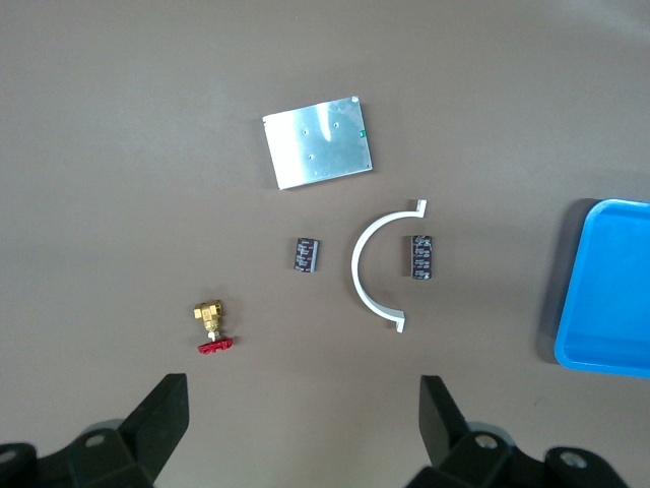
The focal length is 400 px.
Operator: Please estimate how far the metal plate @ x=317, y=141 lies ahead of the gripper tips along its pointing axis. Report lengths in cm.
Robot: 37.8 centimetres along the approach axis.
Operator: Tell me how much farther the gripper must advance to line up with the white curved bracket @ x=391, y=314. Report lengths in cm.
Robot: About 41.9 centimetres along the axis.
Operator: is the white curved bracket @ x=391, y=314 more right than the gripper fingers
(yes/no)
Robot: Yes.
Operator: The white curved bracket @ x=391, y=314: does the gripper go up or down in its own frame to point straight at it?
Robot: It's down in the gripper's frame.
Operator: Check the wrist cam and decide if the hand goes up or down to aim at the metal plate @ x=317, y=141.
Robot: It's up.
